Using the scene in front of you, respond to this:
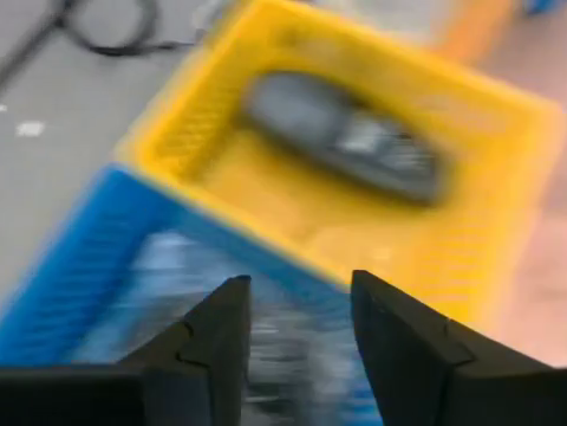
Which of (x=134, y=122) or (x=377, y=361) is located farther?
(x=134, y=122)

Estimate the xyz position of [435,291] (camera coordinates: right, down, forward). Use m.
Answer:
(0.065, 0.034, 0.168)

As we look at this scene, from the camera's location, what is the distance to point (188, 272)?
0.184 meters

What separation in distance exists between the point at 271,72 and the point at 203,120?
0.135 feet

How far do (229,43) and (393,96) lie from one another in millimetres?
86

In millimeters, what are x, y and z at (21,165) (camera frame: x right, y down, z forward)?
(-158, -29, 220)

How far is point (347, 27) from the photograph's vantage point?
7.03 inches

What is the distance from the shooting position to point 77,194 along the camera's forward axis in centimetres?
21.3

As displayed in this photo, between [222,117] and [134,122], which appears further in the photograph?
[134,122]

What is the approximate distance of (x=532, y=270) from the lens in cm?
19.9

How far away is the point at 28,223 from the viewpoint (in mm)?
208

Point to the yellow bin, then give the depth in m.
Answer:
[272,195], 0.206 m

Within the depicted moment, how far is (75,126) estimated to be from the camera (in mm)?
228

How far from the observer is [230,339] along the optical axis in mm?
74

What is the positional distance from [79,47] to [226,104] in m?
0.129

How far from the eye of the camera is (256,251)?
0.523 ft

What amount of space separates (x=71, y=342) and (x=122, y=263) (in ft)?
0.136

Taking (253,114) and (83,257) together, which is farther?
(253,114)
